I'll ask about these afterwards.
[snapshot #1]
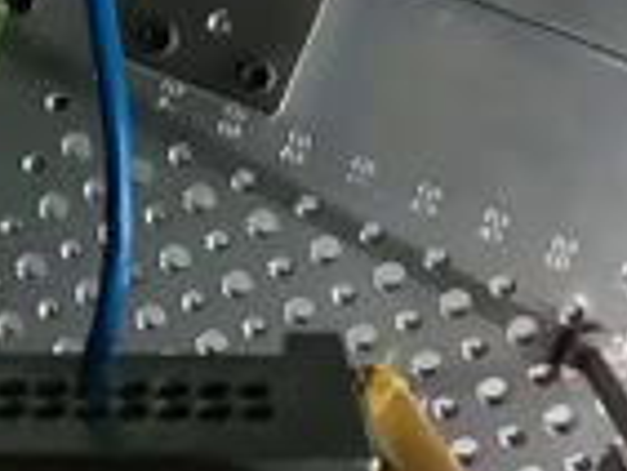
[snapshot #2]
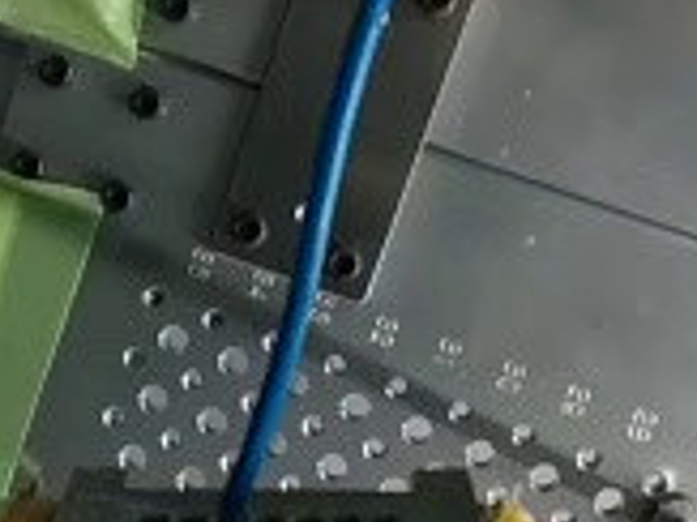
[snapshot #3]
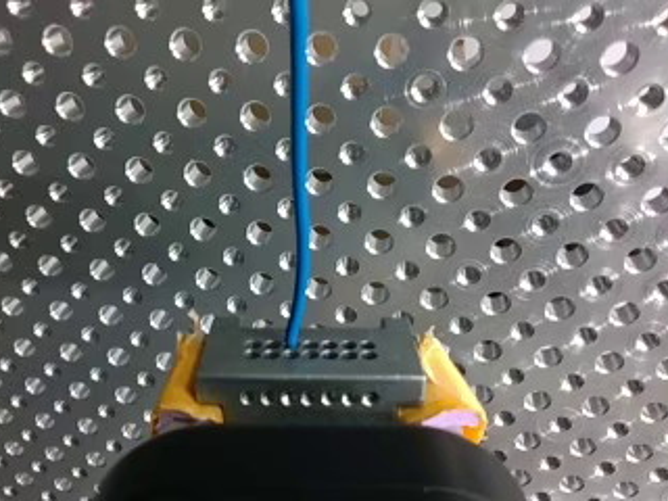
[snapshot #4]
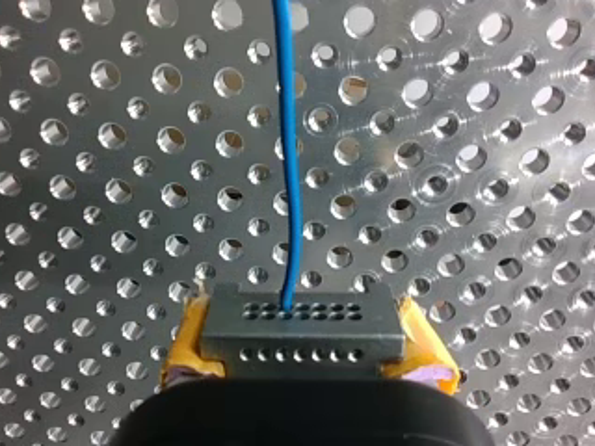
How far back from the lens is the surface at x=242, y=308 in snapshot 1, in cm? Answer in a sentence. The distance between the camera and the surface at x=242, y=308 in snapshot 1 comes out to 40.1 cm.
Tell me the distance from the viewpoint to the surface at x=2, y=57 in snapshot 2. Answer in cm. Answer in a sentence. The distance from the camera to the surface at x=2, y=57 in snapshot 2 is 40.1 cm.
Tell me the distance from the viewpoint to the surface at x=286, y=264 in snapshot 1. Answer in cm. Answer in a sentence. The surface at x=286, y=264 in snapshot 1 lies at roughly 40.3 cm from the camera.
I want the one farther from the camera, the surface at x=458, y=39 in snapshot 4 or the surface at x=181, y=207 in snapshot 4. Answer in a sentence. Comparing how far the surface at x=458, y=39 in snapshot 4 and the surface at x=181, y=207 in snapshot 4 are from the camera, the farther is the surface at x=181, y=207 in snapshot 4.
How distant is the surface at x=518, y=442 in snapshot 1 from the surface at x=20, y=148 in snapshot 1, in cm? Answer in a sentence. A straight line from the surface at x=20, y=148 in snapshot 1 to the surface at x=518, y=442 in snapshot 1 would be 17.1 cm long.
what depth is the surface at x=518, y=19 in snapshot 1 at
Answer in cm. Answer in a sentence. Along the camera's viewing axis, the surface at x=518, y=19 in snapshot 1 is 38.5 cm out.
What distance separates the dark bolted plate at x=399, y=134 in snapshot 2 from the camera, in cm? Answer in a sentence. The estimated depth of the dark bolted plate at x=399, y=134 in snapshot 2 from the camera is 38.3 cm.
